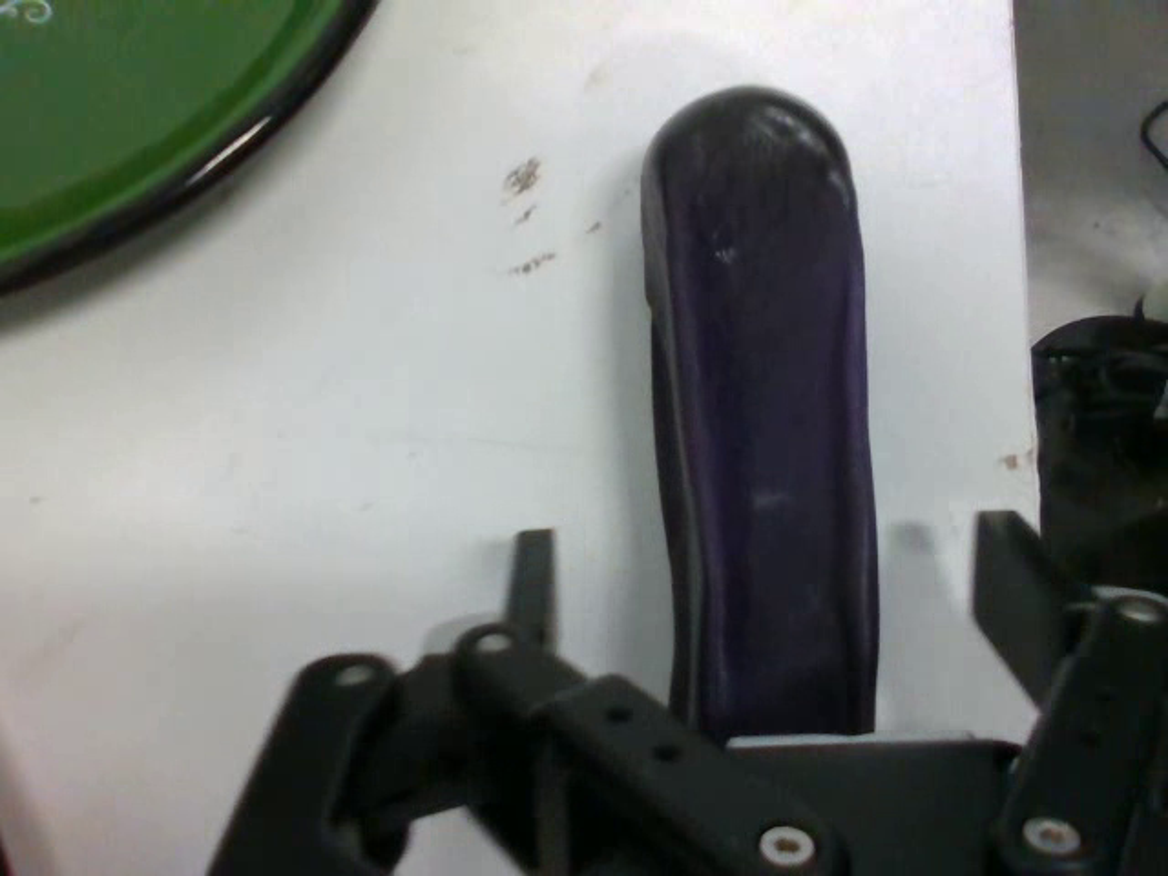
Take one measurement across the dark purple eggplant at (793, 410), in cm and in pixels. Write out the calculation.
Actual size ≈ 3.9 cm
Edge pixels: (655, 419), (868, 406)
Apparent size = sqrt((868 - 655)^2 + (419 - 406)^2) = 213 px
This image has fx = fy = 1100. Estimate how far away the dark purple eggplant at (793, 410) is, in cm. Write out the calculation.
Depth = focal length * actual size / apparent size = 1100 * 3.9 / 213 = 20.1 cm
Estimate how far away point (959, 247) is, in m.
0.231
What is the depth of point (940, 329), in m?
0.225
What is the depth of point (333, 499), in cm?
21.0
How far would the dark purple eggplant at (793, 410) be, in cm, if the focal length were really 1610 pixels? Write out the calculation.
Depth = focal length * actual size / apparent size = 1610 * 3.9 / 213 = 29.5 cm
